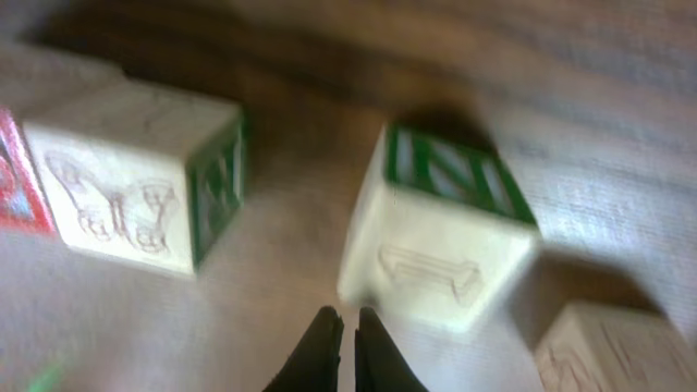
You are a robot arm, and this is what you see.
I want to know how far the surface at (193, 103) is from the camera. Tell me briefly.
Estimated at 83 mm.
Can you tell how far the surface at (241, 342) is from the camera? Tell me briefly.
142 mm.
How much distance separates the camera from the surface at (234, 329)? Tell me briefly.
About 137 mm.
